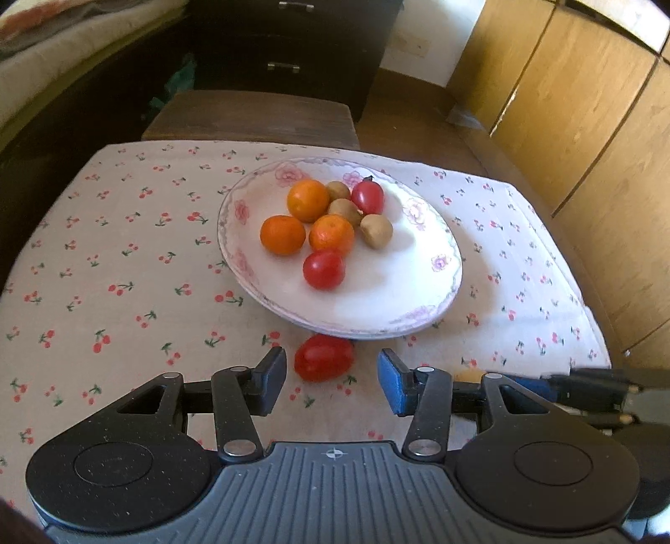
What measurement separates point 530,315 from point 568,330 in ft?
0.199

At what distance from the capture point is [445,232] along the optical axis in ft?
0.835

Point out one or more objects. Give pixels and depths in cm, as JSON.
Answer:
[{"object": "cloth", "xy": [105, 268], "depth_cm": 19.1}, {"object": "tomato", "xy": [323, 357], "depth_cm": 17.5}]

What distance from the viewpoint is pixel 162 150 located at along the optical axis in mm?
291

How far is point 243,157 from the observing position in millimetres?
310

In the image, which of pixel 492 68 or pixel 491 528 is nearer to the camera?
pixel 491 528

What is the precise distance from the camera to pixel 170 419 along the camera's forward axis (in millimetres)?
66

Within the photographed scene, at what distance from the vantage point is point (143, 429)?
60mm

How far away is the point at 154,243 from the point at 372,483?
234 mm

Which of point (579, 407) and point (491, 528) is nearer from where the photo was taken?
point (491, 528)

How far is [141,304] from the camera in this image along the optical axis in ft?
0.605

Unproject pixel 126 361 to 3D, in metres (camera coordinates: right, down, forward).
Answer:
(-0.128, 0.048, 0.159)

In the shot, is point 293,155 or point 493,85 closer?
point 293,155

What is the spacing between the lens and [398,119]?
41.69 inches

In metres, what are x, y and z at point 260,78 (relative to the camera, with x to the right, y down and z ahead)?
(-0.216, -0.605, 0.762)

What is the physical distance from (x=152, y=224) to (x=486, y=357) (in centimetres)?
29.4

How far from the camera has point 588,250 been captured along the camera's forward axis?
0.596 metres

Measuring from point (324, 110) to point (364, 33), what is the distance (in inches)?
20.98
